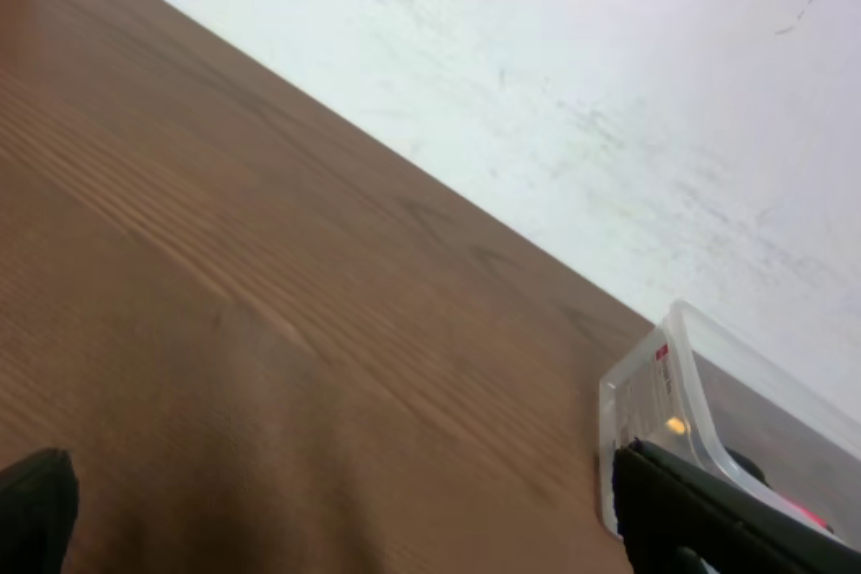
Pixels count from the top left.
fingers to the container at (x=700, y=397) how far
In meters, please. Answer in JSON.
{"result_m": 0.307}
